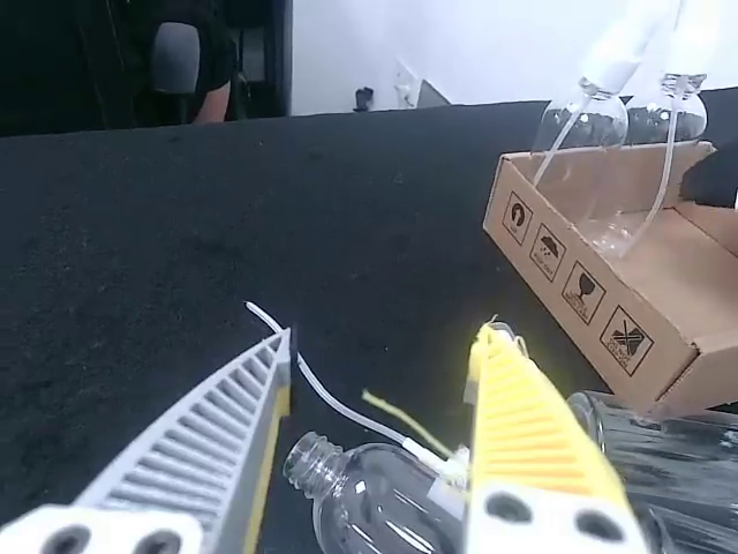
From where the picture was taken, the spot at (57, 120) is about 68 centimetres away.
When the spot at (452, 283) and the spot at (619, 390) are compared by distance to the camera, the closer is the spot at (619, 390).
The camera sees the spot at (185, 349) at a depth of 25 centimetres.
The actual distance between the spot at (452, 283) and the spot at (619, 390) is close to 10 centimetres.
